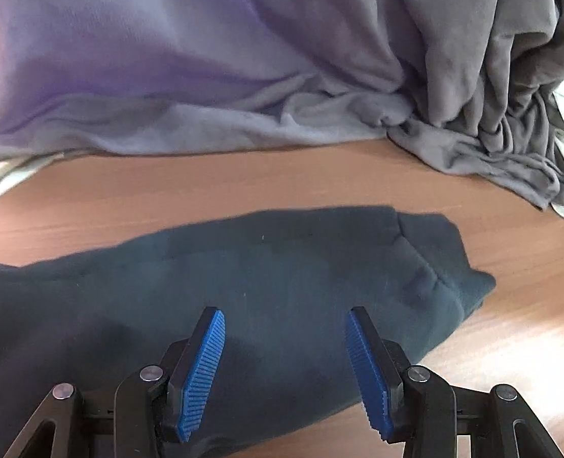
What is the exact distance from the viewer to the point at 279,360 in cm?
16.1

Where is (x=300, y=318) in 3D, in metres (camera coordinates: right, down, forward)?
(0.011, 0.054, 0.180)

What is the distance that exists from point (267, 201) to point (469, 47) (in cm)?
23.2

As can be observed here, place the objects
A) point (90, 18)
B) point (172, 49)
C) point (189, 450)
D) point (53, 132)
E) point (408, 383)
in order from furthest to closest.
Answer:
point (53, 132)
point (172, 49)
point (90, 18)
point (189, 450)
point (408, 383)

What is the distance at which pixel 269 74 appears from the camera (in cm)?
32.1

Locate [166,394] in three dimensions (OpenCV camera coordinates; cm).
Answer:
(-3.1, 4.5, 7.2)

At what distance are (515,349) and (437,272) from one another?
10.8 centimetres

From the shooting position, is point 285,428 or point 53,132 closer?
point 285,428

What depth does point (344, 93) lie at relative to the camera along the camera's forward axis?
33.1 centimetres

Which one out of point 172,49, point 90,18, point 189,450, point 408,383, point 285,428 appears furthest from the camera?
point 172,49

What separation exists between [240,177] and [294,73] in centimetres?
14.5

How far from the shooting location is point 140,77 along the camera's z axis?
0.263 meters

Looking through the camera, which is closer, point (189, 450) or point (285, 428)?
point (189, 450)

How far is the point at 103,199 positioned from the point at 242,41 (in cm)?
21.0

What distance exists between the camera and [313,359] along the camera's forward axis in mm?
164

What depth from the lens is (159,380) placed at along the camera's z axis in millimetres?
74

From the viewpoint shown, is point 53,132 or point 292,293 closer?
point 292,293

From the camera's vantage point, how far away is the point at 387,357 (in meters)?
0.084

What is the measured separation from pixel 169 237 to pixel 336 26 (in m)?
0.236

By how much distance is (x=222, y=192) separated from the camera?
0.907 feet

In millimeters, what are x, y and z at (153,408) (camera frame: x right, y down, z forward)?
(-32, 45, 64)

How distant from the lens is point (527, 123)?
10.85 inches

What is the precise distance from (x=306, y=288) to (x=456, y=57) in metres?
0.237
